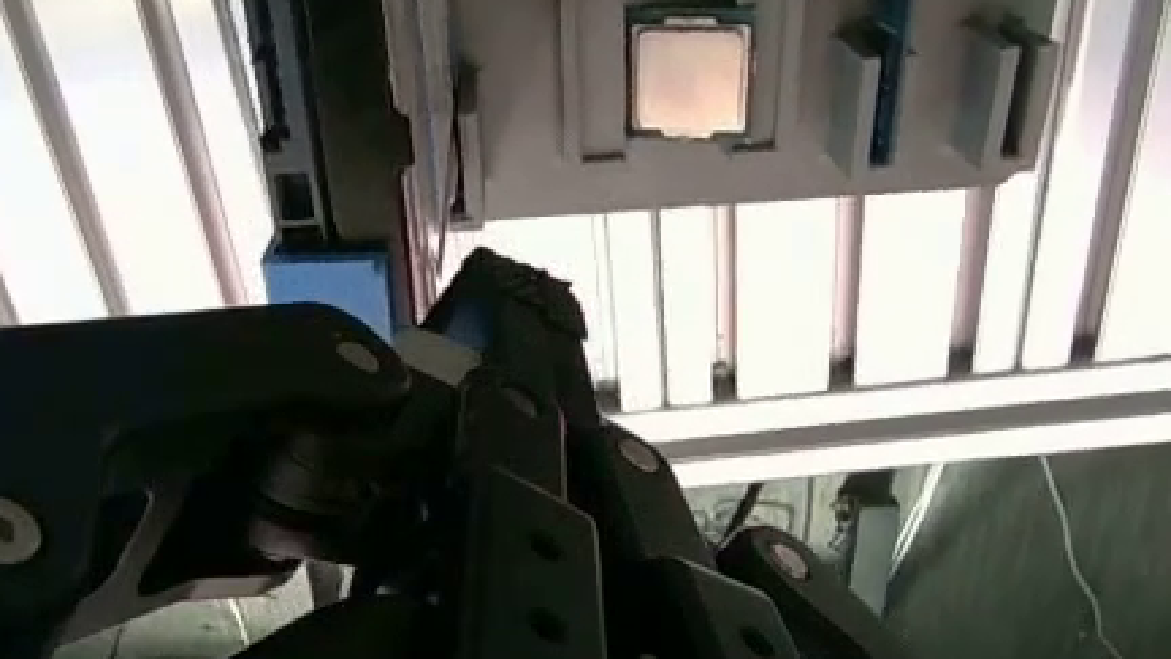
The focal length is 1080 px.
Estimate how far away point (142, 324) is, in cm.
9.9
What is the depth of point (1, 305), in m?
0.365
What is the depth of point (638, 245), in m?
0.344
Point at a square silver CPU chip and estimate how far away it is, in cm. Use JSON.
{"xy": [689, 58], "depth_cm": 29.4}
